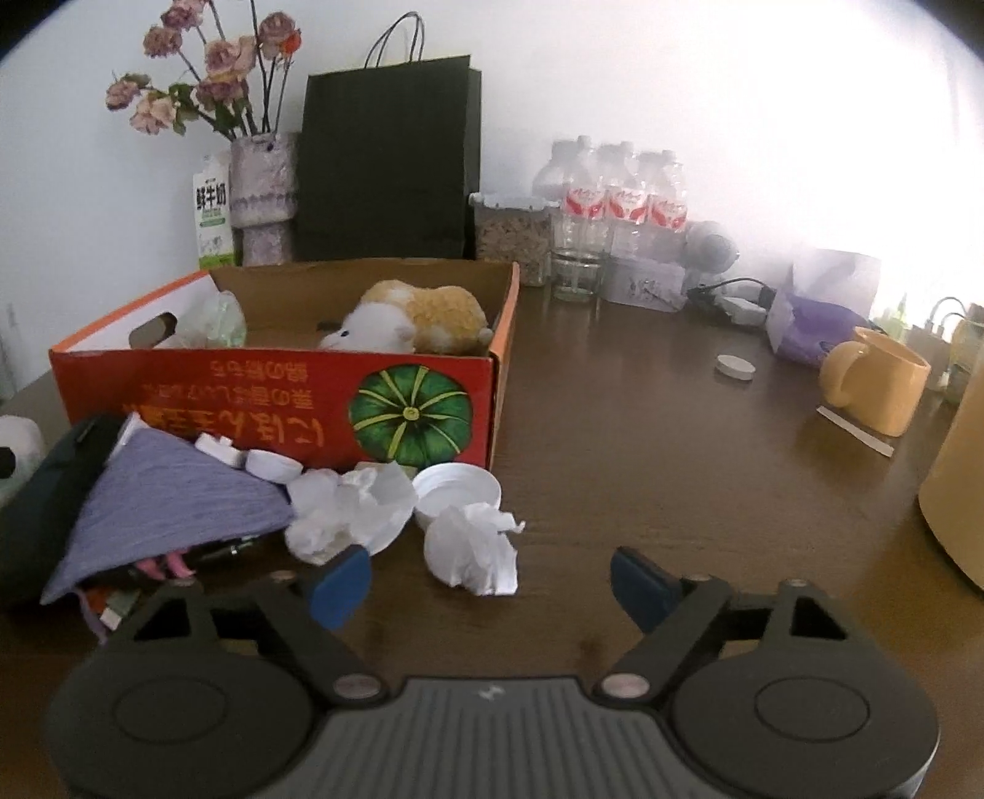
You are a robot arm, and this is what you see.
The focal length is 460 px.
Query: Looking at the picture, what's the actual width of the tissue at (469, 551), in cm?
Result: Around 3.7 centimeters across.
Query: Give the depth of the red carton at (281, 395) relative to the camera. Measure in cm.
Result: The red carton at (281, 395) sits about 21.1 centimeters away.
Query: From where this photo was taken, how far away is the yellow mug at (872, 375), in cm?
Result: Estimated at 31.0 centimeters.
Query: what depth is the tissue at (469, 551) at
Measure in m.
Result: 0.170 meters or so.
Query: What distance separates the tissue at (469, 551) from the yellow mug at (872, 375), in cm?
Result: About 39.8 centimeters.
